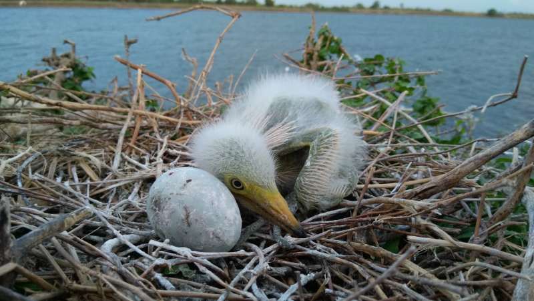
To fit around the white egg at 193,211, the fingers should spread 4.1 cm.
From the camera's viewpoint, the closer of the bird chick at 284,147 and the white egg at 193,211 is the white egg.
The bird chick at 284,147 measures 11.2 cm across.
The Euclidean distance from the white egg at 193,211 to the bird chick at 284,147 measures 10.0 cm.
